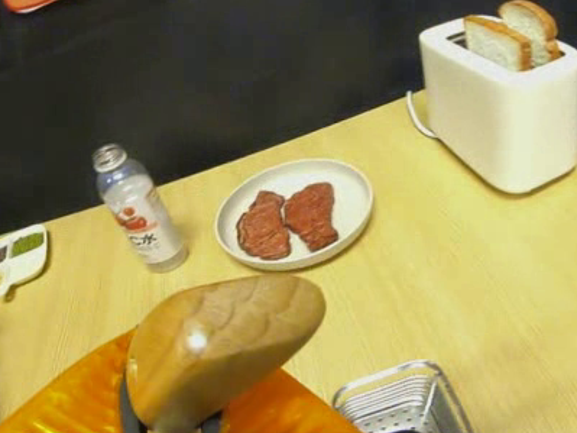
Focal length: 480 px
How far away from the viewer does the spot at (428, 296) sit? It's about 44.7 centimetres away.
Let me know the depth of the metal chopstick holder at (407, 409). It's 34.1 centimetres away.
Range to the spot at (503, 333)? It's about 38.1 centimetres away.
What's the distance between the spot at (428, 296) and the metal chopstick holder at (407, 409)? My estimate is 14.1 centimetres.
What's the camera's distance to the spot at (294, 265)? 51.6 centimetres, roughly.
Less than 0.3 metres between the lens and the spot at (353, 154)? No.
